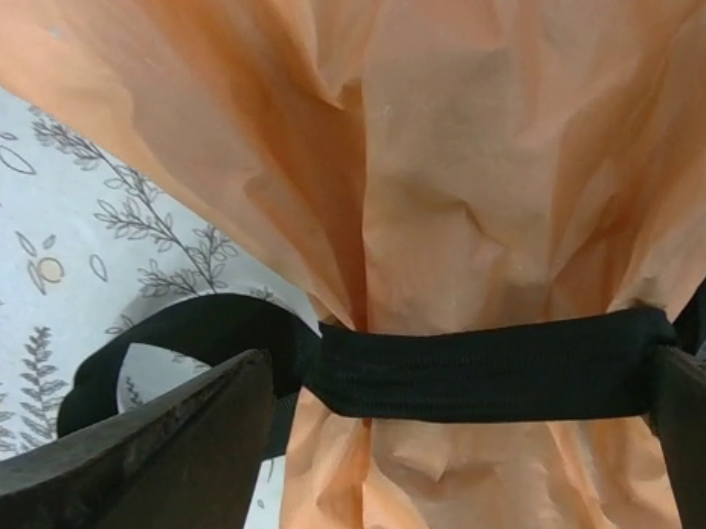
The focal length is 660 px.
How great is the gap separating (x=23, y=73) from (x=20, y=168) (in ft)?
0.267

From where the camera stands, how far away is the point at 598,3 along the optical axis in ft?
0.359

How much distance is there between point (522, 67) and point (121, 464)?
0.085 m

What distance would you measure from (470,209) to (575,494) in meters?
0.075

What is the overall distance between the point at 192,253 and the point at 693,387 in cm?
14.2

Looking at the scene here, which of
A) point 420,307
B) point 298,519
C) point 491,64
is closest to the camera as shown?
point 491,64

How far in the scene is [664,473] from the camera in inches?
5.55

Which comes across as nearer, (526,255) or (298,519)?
(526,255)

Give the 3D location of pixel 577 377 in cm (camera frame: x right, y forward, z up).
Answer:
(4.5, 12.7, -2.3)

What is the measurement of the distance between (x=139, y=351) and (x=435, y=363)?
0.373 ft

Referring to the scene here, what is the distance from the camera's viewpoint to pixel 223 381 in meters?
0.126

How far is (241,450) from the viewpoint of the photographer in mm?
133

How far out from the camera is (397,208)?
4.93 inches

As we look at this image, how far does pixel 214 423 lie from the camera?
11.9 cm

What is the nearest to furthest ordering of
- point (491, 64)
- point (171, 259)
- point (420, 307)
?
point (491, 64) → point (420, 307) → point (171, 259)

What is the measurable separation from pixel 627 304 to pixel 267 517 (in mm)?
150

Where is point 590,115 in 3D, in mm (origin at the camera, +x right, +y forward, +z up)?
(43, 115, 27)

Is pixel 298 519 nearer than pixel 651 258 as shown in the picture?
No

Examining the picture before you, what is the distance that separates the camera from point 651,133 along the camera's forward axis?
12.1cm

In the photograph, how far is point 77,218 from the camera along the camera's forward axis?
20.3 cm

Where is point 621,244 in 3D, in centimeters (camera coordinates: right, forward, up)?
(5.4, 12.7, 0.4)

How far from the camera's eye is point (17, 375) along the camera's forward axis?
0.724 ft

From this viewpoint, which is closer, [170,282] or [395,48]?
[395,48]
